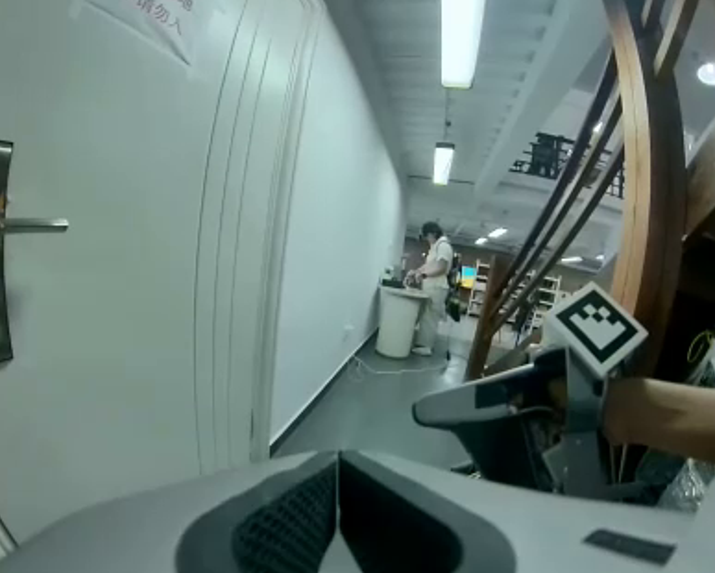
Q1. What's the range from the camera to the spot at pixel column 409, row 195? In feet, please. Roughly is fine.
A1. Around 14 ft.

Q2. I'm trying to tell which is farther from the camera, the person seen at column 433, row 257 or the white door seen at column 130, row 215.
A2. The person.

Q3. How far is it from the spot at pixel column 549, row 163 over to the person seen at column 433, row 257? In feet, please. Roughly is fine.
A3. Around 10 ft.

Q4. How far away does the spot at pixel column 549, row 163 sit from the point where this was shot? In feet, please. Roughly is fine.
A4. Around 12 ft.

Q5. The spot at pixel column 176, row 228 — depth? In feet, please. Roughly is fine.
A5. Around 2 ft.

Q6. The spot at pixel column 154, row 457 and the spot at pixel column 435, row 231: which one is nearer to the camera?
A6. The spot at pixel column 154, row 457.

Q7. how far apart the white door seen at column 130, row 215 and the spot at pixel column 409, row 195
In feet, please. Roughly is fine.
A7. Around 14 ft.

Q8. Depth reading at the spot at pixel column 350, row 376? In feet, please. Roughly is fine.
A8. Around 7 ft.

